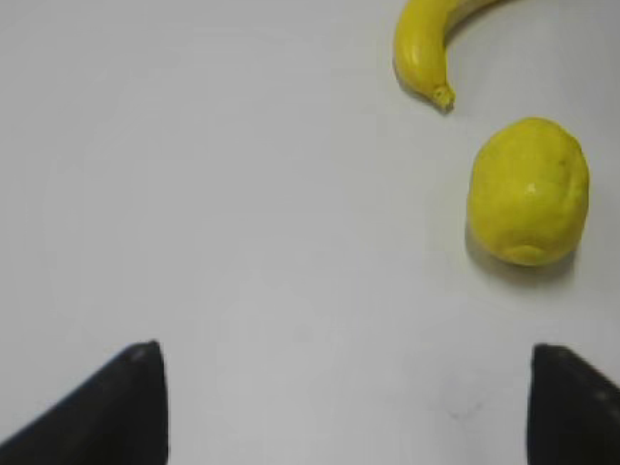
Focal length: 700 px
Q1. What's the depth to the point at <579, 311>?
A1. The z-distance from the camera to the point at <579, 311> is 35.1 cm.

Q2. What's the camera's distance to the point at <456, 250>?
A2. The point at <456, 250> appears at a camera distance of 37.9 cm.

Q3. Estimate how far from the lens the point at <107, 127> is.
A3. The point at <107, 127> sits 45.8 cm from the camera.

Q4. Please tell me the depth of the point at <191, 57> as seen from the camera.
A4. From the lens, the point at <191, 57> is about 49.1 cm away.

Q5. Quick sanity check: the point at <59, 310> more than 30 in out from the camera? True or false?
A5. false

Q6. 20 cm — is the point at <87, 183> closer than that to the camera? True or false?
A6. false

